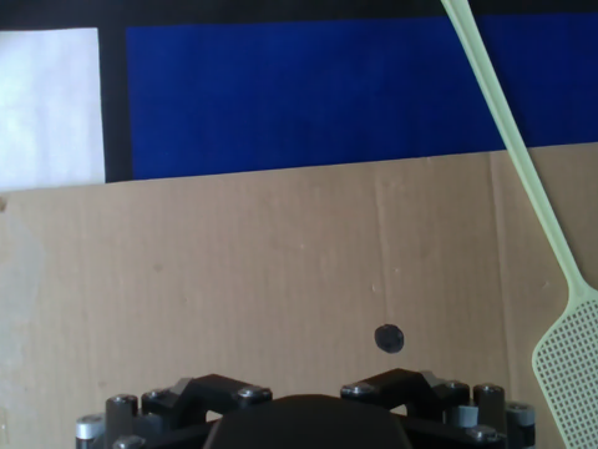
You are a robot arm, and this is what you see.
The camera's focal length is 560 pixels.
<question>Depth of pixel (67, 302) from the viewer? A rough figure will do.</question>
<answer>0.41 meters.</answer>
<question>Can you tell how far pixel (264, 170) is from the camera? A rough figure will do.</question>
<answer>0.42 meters.</answer>
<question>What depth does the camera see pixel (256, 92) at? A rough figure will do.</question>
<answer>0.42 meters.</answer>
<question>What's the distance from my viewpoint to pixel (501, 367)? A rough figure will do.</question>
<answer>0.41 meters.</answer>
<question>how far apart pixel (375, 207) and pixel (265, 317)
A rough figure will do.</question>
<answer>0.11 meters.</answer>
